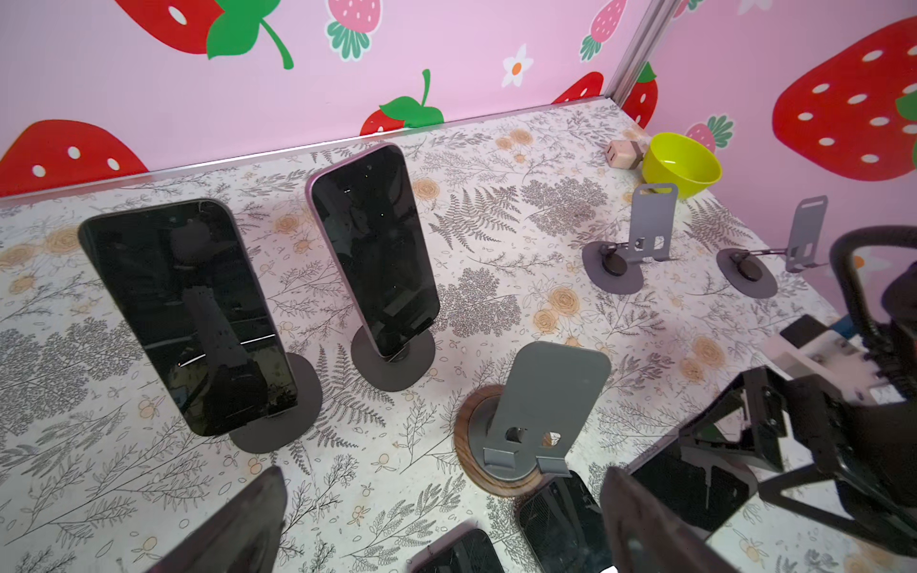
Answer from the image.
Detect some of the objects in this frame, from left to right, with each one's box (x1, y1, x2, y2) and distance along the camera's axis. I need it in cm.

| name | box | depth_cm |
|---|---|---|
| gray phone stand | [229, 352, 323, 454] | 28.5 |
| gray phone stand | [351, 327, 436, 392] | 32.6 |
| round wooden coaster | [454, 385, 548, 497] | 29.0 |
| gray phone stand | [454, 341, 611, 496] | 24.7 |
| gray phone stand | [582, 184, 678, 295] | 42.6 |
| yellow bowl | [642, 133, 722, 200] | 53.7 |
| gray phone stand | [716, 195, 828, 298] | 45.8 |

